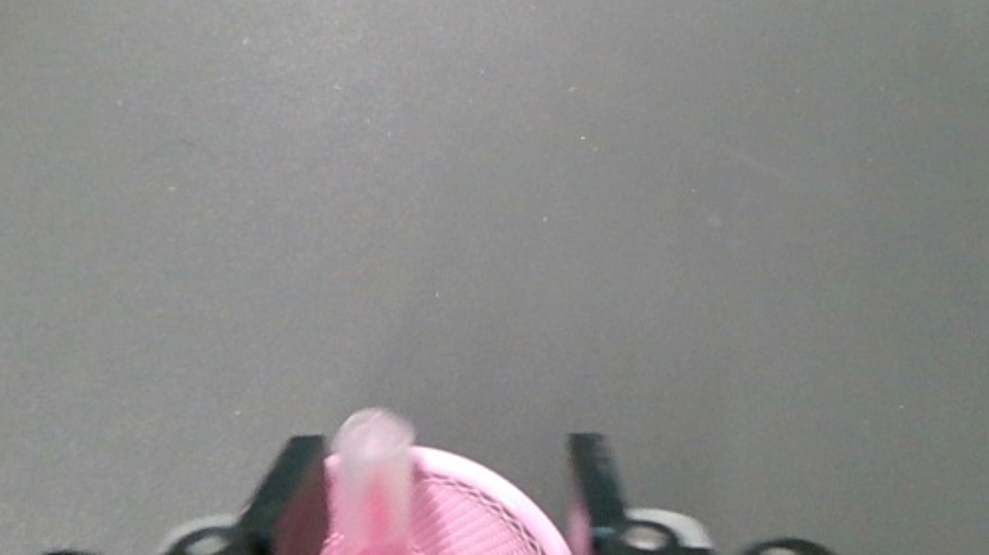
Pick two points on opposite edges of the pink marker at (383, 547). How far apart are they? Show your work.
True size ≈ 1.5 cm
Edges: (343, 547), (408, 547)
Apparent size = 408 − 343 = 65 px
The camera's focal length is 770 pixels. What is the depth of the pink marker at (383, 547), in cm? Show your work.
Distance = focal length × true size / apparent size = 770 × 1.5 / 65 = 17.8 cm
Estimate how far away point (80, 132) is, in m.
0.294
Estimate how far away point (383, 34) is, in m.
0.359
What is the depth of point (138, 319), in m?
0.266
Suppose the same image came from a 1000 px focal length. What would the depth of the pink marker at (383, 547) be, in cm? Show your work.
Distance = focal length × true size / apparent size = 1000 × 1.5 / 65 = 23.1 cm
